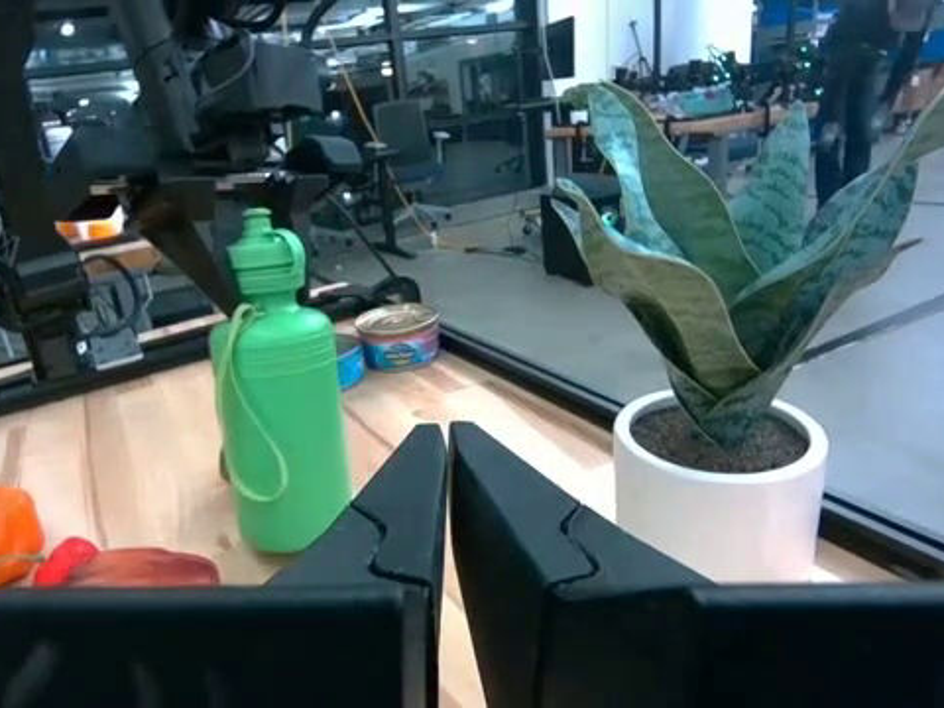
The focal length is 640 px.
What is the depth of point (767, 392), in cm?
28.2
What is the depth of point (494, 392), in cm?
56.1
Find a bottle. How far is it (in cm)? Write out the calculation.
Position in the image: (278, 404)
Edge pixels: (215, 387), (336, 374)
Size in the image = sqrt((336 - 215)^2 + (387 - 374)^2) = 122 px
Real size ≈ 6.7 cm
Depth = focal length * real size / size in the image = 640 * 6.7 / 122 = 35.1 cm
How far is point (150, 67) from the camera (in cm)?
35.2
